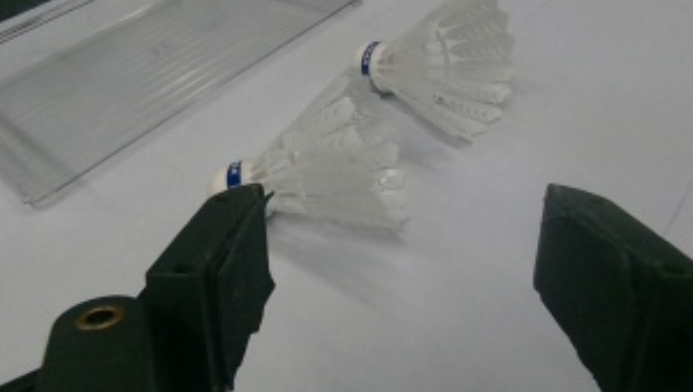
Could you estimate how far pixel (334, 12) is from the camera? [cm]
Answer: 35 centimetres
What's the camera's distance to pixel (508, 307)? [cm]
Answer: 17 centimetres
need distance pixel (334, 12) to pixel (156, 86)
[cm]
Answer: 13 centimetres
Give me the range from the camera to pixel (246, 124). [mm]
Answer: 270 millimetres
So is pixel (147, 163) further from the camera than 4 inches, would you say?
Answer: Yes
